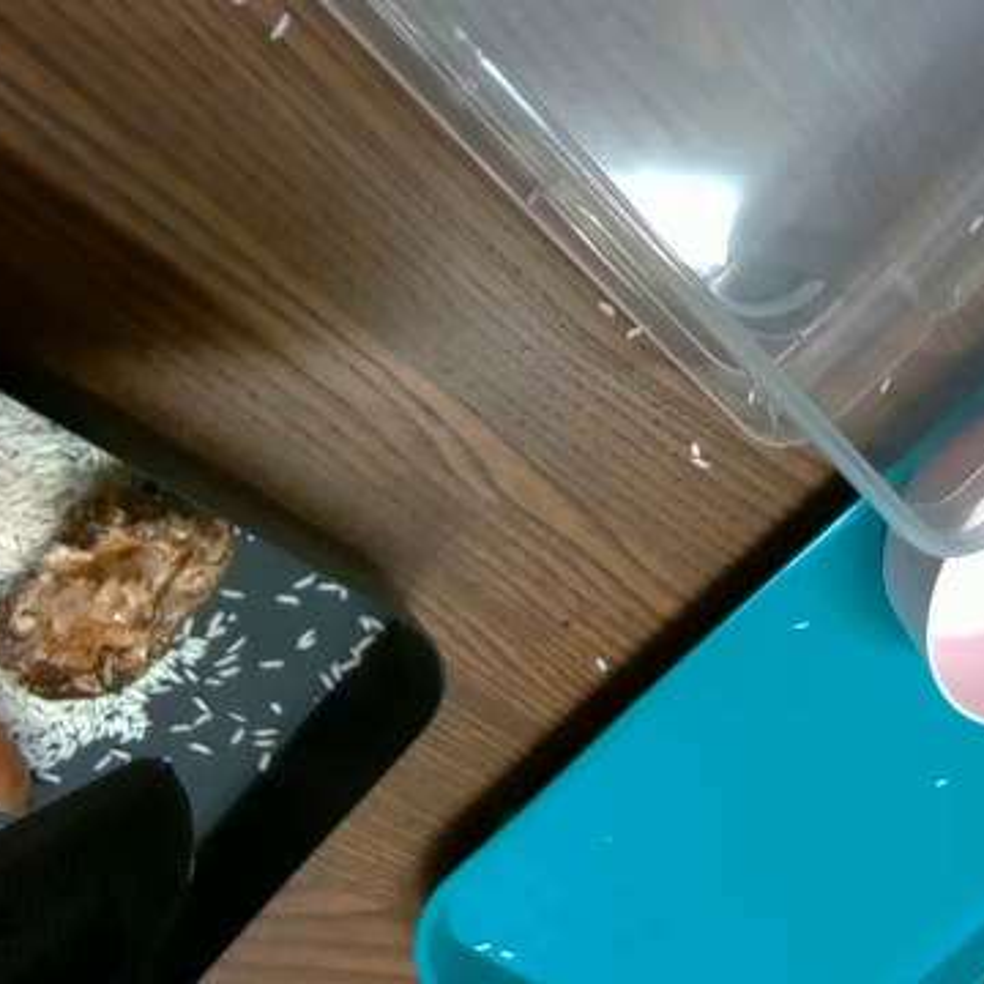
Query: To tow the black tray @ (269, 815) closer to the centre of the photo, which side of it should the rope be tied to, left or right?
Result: Right.
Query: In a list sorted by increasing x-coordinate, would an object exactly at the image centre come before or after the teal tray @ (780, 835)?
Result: Before.
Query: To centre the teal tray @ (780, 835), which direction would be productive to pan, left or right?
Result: Right.
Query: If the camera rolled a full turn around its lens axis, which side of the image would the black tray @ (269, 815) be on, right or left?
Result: Left.
